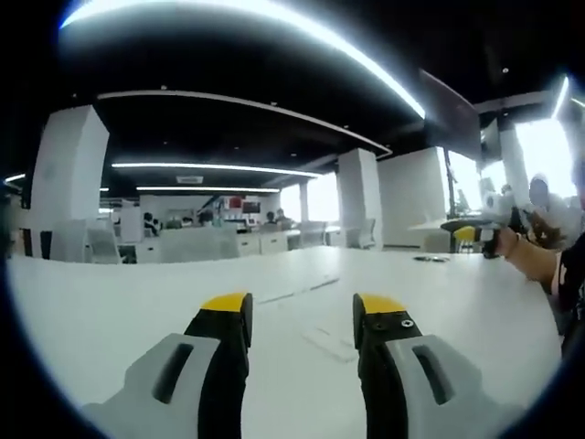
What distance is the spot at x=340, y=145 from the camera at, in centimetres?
412.2
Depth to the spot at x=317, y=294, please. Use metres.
0.448
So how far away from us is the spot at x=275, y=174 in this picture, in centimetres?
504.7
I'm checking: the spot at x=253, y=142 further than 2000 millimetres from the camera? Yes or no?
Yes
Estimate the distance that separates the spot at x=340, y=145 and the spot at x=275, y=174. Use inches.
73.8
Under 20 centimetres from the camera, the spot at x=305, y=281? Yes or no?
No
